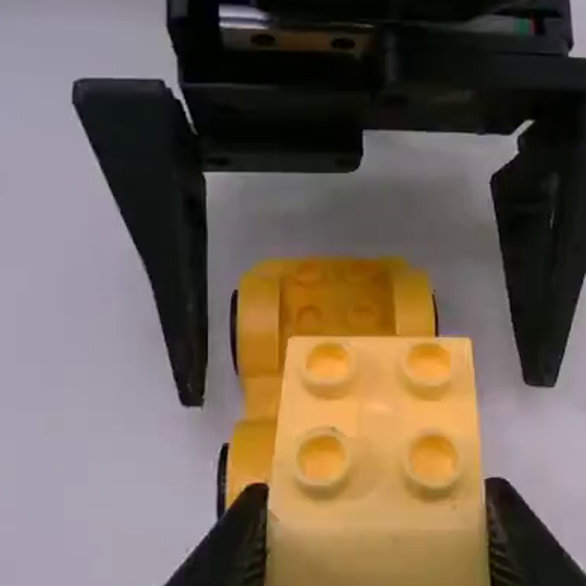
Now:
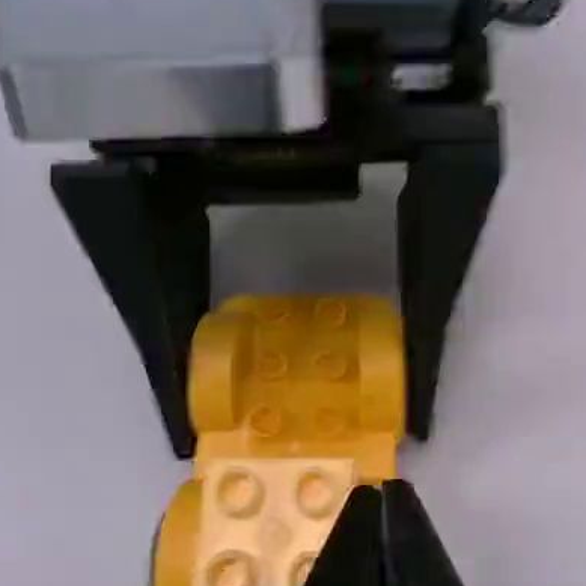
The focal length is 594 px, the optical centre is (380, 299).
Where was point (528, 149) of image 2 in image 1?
hidden
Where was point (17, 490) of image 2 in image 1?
[51, 451]
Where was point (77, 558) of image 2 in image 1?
[117, 514]
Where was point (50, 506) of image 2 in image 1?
[86, 467]
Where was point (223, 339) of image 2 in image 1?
[268, 300]
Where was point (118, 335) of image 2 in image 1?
[144, 306]
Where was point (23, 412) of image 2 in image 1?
[52, 377]
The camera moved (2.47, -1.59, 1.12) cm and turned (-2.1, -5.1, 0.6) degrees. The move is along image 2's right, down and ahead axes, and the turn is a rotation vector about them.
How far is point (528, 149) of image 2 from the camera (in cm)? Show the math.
Same point in image 1: hidden, so can't triangulate
Estimated depth ≈ 23.6 cm
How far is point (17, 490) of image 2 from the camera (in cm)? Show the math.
Same point in image 1: (51, 451)
Lens distortion: small
With the camera's turn undone = (51, 451) rotated by (2.1, 5.1, -0.6) degrees = (121, 425)
Disparity in x = 121 − 17 = 104 px
Pixels from centre = 121 − 380 = -259 px
Depth = (focal length × move right − pixels from centre × move ahead) / disparity = (594 × 2.47 − (-259) × 1.12) / 104 = (1467.18 − (-290.08)) / 104 = 1757.26 / 104 = 16.9 cm
